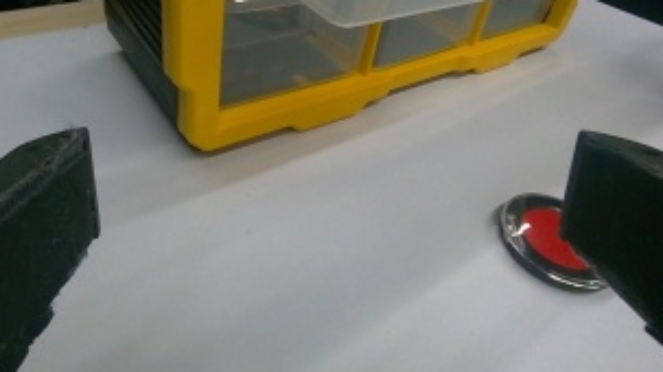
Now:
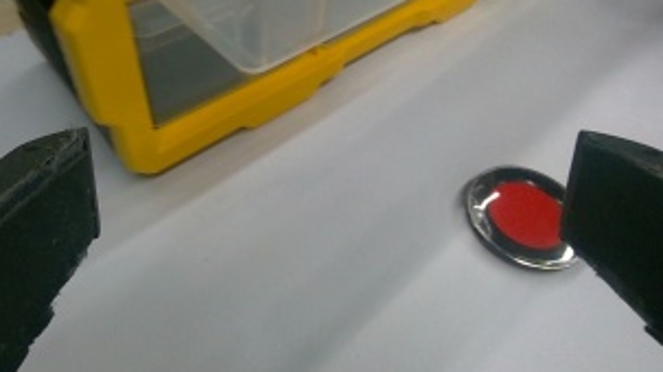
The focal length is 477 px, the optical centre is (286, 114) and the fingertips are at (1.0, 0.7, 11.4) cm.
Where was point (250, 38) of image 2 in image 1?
[344, 8]
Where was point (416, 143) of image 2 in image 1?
[453, 165]
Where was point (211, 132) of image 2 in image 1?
[264, 123]
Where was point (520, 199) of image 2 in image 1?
[551, 223]
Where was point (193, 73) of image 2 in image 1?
[257, 72]
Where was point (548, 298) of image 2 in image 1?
[577, 314]
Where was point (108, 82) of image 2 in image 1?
[195, 45]
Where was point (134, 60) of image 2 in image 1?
[220, 32]
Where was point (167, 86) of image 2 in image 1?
[234, 76]
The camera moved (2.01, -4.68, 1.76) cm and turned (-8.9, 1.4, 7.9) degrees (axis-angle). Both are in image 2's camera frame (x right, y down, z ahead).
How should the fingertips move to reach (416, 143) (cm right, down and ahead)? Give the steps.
Match in image 1: (453, 165)
Lens distortion: small
Corrected for the turn = (453, 165) rotated by (8.9, -1.4, -7.9) degrees = (440, 68)
Shift in y = 68 - 143 = -75 px
Pixels from centre = 68 - 114 = -46 px
Depth = (focal length * move down - pixels from centre * move ahead) / shift = (477 * (-4.68) - (-46) * 1.76) / (-75) = (-2232.36 - (-80.96)) / (-75) = -2151.4 / (-75) = 28.7 cm
Right of the camera = (x - centre x) * depth / focal length = (416 - 286) * 28.7 / 477 = 7.8 cm
Down from the camera = (y - centre y) * depth / focal length = (143 - 114) * 28.7 / 477 = 1.7 cm
Offset = (right, down, depth) - fingertips = (7.8, 1.7, 28.7) - (1.0, 0.7, 11.4) = (6.8, 1.0, 17.3) cm
Between the fingers? no
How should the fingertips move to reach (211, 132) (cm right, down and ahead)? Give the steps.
Match in image 1: (264, 123)
Lens distortion: small
Corrected for the turn = (264, 123) rotated by (8.9, -1.4, -7.9) degrees = (248, 52)
Shift in y = 52 - 132 = -80 px
Pixels from centre = 52 - 114 = -62 px
Depth = (focal length * move down - pixels from centre * move ahead) / shift = (477 * (-4.68) - (-62) * 1.76) / (-80) = (-2232.36 - (-109.12)) / (-80) = -2123.24 / (-80) = 26.5 cm
Right of the camera = (x - centre x) * depth / focal length = (211 - 286) * 26.5 / 477 = -4.2 cm
Down from the camera = (y - centre y) * depth / focal length = (132 - 114) * 26.5 / 477 = 1.0 cm
Offset = (right, down, depth) - fingertips = (-4.2, 1.0, 26.5) - (1.0, 0.7, 11.4) = (-5.2, 0.3, 15.1) cm
Between the fingers? no
